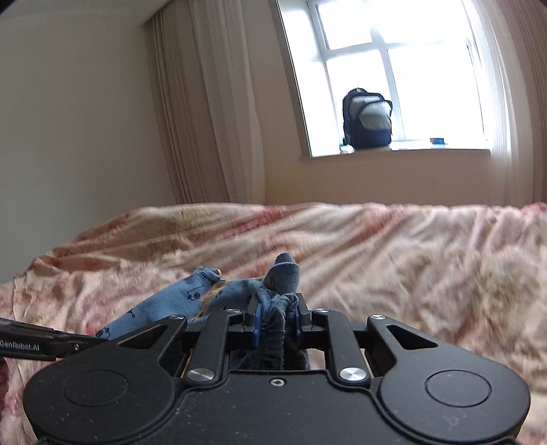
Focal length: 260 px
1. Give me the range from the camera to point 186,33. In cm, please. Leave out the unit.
178
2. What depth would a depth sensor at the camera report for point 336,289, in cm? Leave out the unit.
34
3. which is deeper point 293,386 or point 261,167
point 261,167
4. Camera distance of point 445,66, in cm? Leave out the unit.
158
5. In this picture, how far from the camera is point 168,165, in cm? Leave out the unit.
236
